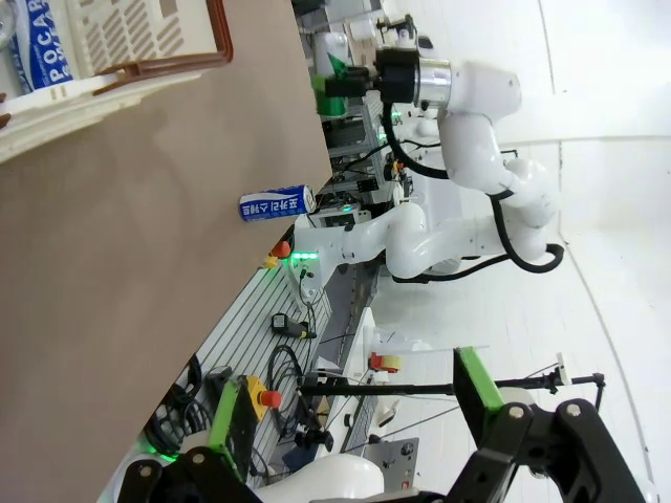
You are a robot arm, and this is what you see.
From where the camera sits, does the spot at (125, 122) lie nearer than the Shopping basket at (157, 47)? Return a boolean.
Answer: False
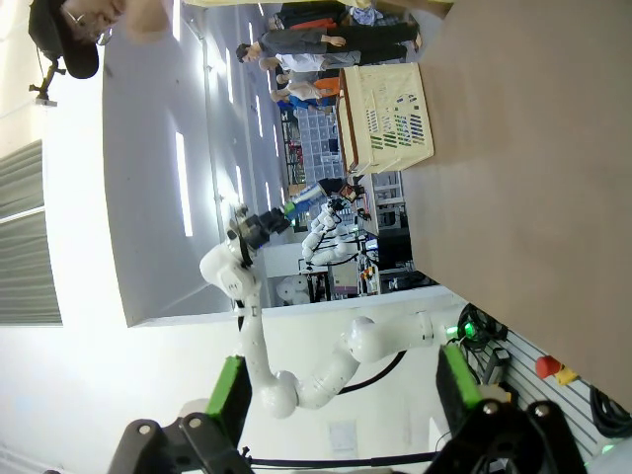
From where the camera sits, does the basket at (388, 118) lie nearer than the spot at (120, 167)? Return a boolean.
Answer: True
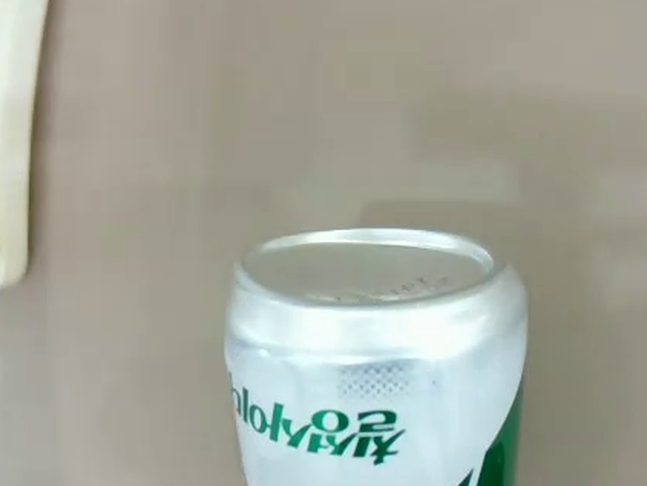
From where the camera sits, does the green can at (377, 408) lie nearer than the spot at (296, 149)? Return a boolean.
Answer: True
